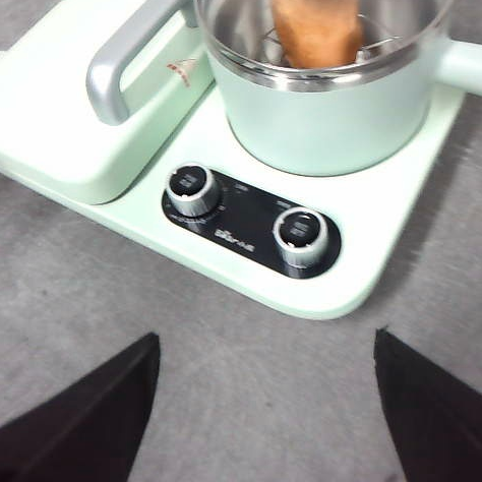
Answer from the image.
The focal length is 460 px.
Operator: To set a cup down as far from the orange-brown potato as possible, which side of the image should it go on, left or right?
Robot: Left.
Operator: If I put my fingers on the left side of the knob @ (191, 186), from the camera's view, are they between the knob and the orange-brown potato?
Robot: No.
